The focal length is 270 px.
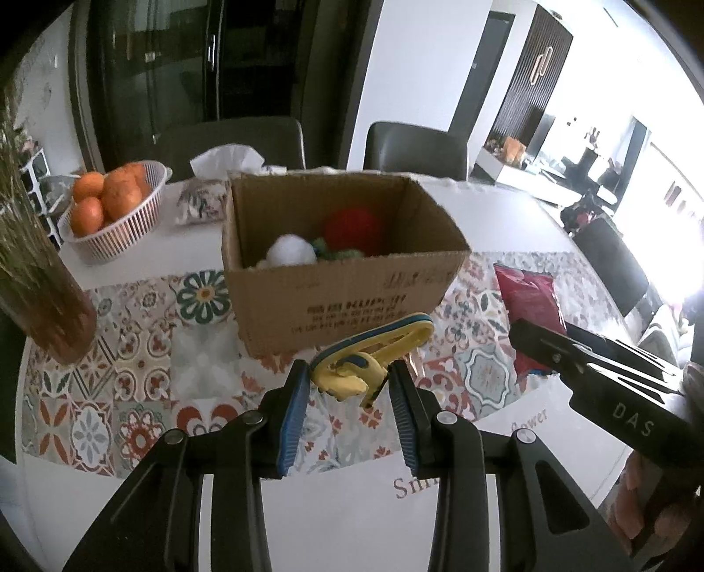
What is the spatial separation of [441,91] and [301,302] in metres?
1.572

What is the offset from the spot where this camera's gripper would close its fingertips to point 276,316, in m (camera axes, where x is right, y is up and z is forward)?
(-0.066, 0.019, 0.111)

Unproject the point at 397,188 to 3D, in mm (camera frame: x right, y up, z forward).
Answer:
(65, 146, 333)

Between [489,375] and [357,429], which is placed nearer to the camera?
[357,429]

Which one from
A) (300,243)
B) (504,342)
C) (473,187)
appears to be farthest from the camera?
(473,187)

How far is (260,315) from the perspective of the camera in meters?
0.233

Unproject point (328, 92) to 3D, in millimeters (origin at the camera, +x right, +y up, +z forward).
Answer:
(-113, 1177, 1207)

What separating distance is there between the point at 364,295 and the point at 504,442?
7.74 inches

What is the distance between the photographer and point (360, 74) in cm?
98.9

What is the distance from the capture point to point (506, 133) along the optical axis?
2139 millimetres

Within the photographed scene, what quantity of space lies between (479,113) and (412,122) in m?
1.691

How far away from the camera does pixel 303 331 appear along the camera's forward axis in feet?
0.917

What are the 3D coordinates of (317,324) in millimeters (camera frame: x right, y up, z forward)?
(-33, -26, 275)

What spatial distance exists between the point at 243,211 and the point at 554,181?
11.620ft

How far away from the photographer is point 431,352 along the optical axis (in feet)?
1.154

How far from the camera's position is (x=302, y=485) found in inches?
9.07

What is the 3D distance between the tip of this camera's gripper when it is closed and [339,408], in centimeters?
18.2

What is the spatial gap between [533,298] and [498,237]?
506mm

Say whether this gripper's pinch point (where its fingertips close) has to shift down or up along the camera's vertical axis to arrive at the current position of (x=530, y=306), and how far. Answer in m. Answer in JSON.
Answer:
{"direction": "up", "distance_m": 0.031}

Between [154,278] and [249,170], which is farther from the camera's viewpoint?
[249,170]

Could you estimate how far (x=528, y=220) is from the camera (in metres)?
0.670

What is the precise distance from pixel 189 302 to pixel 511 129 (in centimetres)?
320.9

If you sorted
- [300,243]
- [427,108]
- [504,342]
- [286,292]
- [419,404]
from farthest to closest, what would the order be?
[427,108] > [504,342] > [300,243] > [286,292] > [419,404]

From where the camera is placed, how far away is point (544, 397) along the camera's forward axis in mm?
333

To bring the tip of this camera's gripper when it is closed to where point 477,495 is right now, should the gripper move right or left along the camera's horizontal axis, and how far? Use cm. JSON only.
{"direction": "right", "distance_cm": 3.0}

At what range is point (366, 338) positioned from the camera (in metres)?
0.116

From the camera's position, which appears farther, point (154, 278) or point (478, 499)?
point (154, 278)
